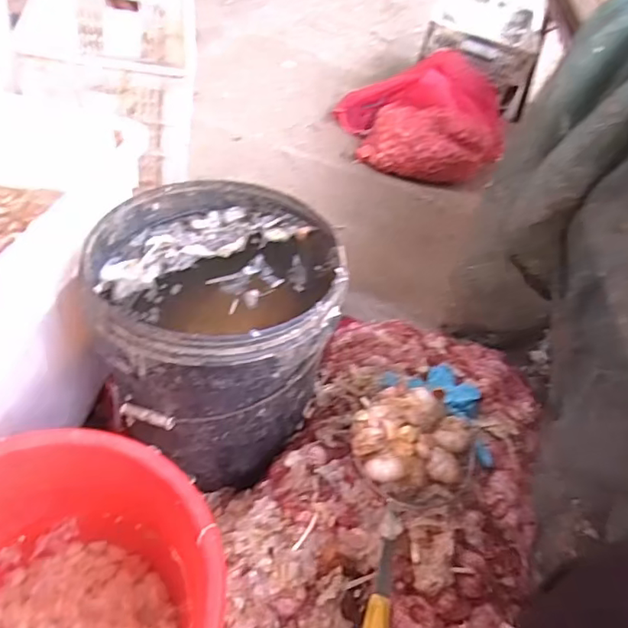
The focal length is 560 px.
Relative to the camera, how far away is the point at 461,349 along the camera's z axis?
1.015 m

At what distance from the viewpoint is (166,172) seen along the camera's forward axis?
1.279 meters

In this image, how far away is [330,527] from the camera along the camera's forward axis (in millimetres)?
724

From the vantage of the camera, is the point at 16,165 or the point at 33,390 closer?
the point at 33,390

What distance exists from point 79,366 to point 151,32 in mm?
1099

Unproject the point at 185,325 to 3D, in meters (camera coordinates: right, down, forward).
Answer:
(-0.179, 0.015, 0.778)

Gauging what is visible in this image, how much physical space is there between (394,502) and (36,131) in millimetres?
1025

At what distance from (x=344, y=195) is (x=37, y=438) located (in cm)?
103.7

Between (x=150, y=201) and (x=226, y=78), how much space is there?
108.8 centimetres

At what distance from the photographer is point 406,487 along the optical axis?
0.730 m

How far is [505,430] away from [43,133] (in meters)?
1.065

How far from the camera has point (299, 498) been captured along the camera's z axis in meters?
0.746

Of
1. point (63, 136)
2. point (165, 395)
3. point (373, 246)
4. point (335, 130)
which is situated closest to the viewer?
point (165, 395)

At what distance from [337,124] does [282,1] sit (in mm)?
1147

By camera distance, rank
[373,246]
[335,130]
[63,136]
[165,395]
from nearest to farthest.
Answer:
[165,395] < [63,136] < [373,246] < [335,130]

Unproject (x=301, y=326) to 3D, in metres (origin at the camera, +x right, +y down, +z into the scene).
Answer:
(-0.016, 0.016, 0.689)

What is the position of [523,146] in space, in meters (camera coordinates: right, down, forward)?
(0.296, -0.237, 0.788)

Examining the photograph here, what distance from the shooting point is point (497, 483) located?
0.793 m

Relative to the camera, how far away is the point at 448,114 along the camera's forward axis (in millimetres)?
1534

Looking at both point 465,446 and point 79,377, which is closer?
point 465,446

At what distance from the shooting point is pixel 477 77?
1.680 meters

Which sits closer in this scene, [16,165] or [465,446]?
[465,446]

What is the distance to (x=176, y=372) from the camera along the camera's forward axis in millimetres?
663
